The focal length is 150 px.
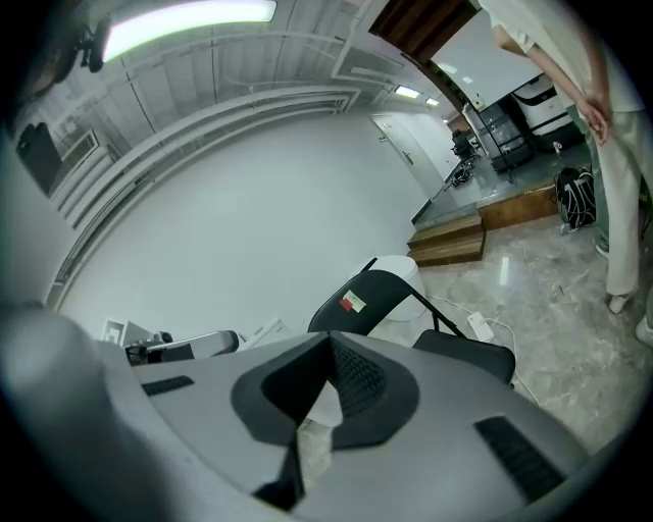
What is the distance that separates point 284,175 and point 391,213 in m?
1.55

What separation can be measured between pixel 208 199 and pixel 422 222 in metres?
2.80

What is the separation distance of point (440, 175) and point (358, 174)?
8.635 feet

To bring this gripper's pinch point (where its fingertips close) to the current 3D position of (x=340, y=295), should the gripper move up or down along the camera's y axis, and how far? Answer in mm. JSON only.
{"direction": "down", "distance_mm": 91}

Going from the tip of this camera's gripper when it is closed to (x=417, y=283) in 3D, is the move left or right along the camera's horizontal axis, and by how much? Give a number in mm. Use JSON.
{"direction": "right", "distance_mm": 686}

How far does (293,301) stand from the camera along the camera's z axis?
145.1 cm

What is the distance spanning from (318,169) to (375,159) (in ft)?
3.68

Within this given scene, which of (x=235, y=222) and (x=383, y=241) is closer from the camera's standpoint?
(x=235, y=222)

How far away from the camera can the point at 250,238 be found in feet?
4.59

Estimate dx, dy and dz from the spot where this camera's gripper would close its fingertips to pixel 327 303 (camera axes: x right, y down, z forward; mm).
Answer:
(8, 120, 441)

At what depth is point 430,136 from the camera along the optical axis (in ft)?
11.06

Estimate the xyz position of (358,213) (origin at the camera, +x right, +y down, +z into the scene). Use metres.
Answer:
(0.404, -0.538, 1.901)

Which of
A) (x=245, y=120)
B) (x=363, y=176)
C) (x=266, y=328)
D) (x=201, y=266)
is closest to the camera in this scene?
(x=266, y=328)

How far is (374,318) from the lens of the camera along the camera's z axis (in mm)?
521

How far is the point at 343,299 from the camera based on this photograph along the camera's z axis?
548 mm

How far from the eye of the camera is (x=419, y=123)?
334.9cm

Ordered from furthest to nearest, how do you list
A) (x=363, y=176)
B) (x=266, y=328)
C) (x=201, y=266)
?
(x=363, y=176), (x=201, y=266), (x=266, y=328)

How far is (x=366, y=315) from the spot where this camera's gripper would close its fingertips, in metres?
0.47

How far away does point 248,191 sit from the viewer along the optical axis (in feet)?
4.78

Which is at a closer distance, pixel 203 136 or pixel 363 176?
pixel 203 136

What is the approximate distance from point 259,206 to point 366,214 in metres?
1.30

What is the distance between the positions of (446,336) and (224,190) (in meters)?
2.03

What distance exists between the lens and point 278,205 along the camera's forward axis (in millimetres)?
1546

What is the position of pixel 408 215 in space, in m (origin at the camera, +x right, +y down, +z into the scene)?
(1.310, -0.646, 2.267)

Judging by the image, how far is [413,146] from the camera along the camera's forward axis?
281.3cm

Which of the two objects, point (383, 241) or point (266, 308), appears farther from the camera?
point (383, 241)

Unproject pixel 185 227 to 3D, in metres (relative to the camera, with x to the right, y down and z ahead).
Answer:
(-1.371, -0.272, 1.176)
